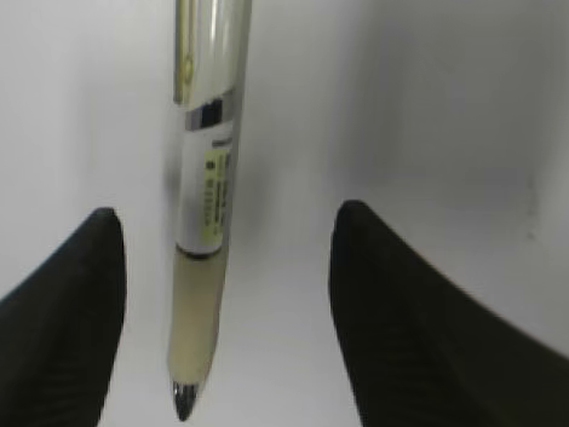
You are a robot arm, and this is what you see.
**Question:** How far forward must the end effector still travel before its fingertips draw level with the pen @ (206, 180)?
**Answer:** Approximately 2.0 cm.

